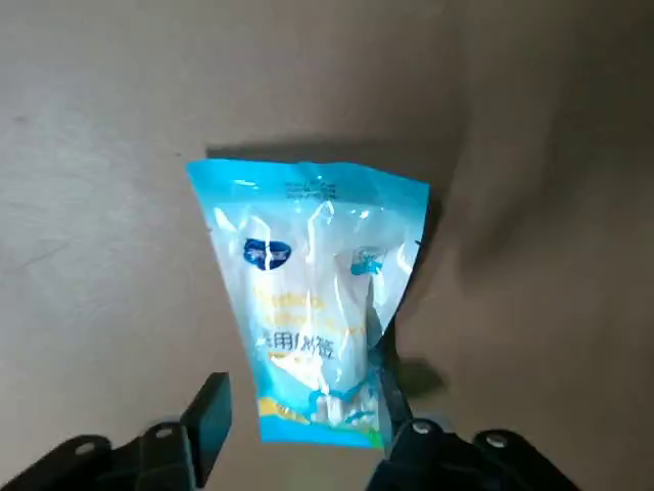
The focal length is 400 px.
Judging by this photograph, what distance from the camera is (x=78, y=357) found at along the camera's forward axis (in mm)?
226

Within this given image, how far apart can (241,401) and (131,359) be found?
0.070m

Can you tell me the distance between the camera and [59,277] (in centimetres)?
19.6

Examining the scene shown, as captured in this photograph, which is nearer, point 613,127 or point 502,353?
point 613,127

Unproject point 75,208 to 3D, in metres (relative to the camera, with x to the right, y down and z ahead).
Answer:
(-0.113, -0.017, 0.176)

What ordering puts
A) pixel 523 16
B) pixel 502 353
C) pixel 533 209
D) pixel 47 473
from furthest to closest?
pixel 502 353, pixel 533 209, pixel 523 16, pixel 47 473

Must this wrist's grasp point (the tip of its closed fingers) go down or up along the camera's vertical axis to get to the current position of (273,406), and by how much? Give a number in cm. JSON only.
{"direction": "down", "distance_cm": 3.6}

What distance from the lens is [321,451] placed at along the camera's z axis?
0.272 m

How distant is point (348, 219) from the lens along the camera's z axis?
16.3 centimetres

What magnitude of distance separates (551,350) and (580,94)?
0.447 ft

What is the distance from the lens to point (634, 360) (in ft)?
0.720

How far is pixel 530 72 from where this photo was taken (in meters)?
0.143

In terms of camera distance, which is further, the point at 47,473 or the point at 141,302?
the point at 141,302

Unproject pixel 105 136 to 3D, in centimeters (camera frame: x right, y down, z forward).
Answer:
(-9.0, -4.5, 15.8)

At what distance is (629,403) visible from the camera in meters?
0.239

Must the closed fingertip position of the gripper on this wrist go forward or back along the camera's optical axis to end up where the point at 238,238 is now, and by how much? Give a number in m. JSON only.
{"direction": "forward", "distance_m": 0.019}

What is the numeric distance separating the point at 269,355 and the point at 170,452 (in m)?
0.111

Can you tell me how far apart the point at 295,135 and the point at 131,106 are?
0.211 ft

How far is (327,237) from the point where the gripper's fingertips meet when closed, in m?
0.061

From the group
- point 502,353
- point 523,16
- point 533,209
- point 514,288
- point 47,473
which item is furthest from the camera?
point 502,353

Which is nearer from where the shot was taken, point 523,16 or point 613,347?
point 523,16

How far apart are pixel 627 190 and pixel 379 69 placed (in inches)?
4.66

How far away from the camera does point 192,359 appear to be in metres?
0.226

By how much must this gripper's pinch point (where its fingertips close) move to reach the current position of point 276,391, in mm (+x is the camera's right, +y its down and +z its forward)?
(-20, 24, 61)

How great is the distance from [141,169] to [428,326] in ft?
0.517

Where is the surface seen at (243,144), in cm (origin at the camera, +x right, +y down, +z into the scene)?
(-3.4, -4.1, 16.0)

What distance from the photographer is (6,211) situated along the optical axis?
177 mm
